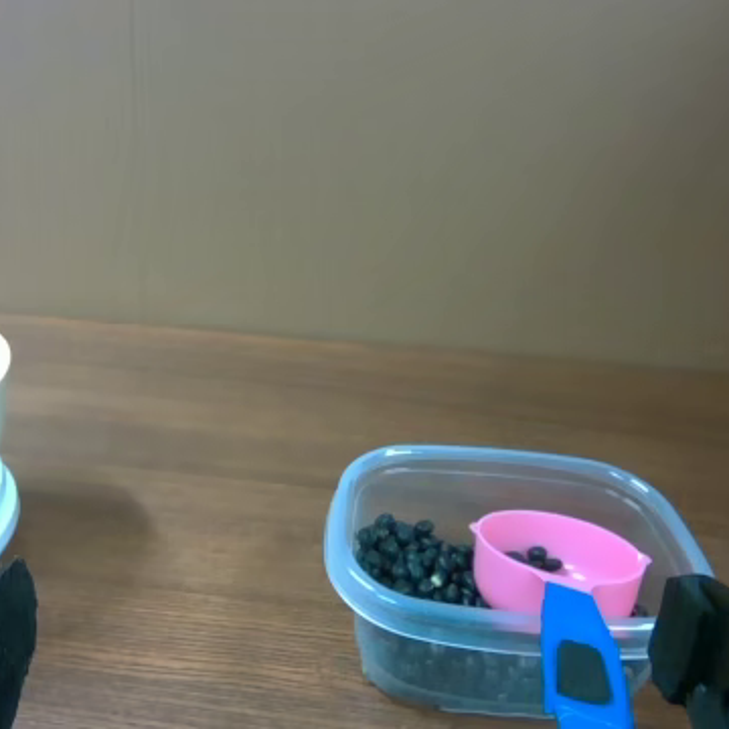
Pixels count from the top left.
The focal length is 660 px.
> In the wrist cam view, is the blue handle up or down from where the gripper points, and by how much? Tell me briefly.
Roughly 9.6 centimetres down.
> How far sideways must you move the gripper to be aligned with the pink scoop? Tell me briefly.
Something like 6.4 centimetres right.
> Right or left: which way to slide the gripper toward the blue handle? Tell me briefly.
Right, as far as I can tell.
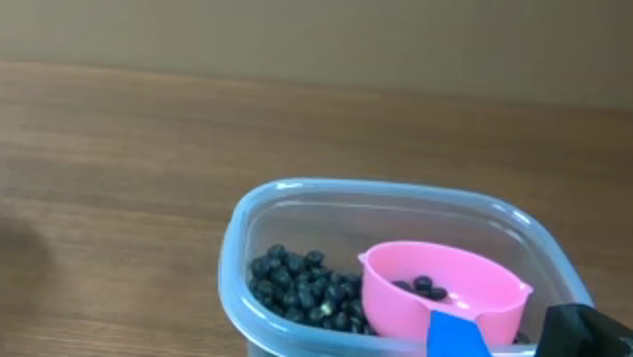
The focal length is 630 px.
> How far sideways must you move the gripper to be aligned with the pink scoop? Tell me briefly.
Something like 7.9 centimetres right.
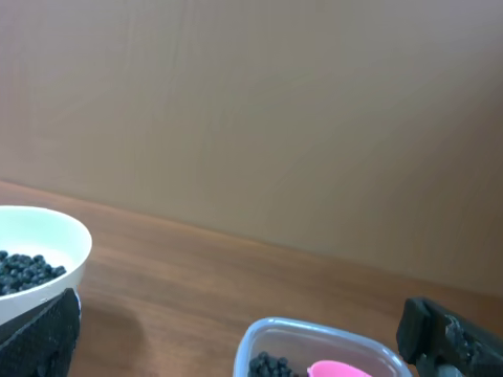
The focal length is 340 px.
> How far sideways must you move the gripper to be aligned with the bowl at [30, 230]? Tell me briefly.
Something like 25.0 centimetres left.
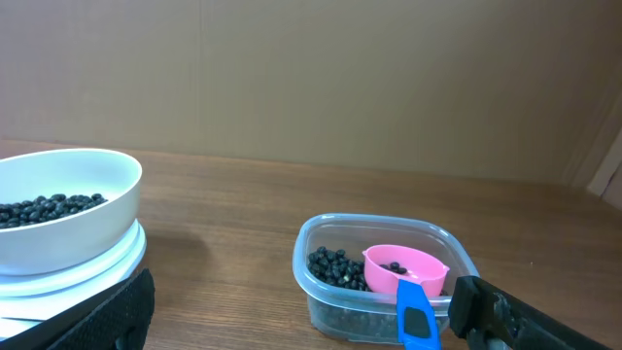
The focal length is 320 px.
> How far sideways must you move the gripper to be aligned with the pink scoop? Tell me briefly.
Something like 10.5 centimetres right.
